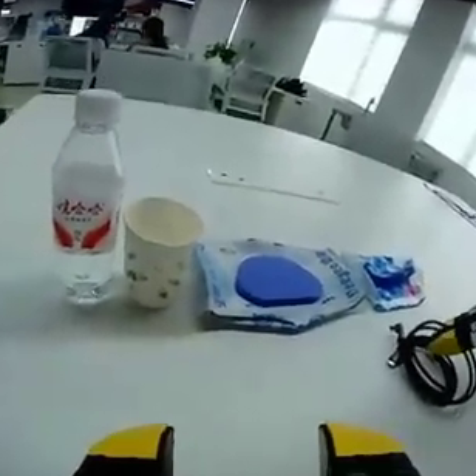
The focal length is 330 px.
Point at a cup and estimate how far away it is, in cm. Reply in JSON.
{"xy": [164, 229], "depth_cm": 26.6}
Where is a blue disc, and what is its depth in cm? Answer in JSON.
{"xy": [266, 280], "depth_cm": 35.2}
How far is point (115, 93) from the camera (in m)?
0.175
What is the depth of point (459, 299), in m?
0.538
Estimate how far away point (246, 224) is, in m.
0.458
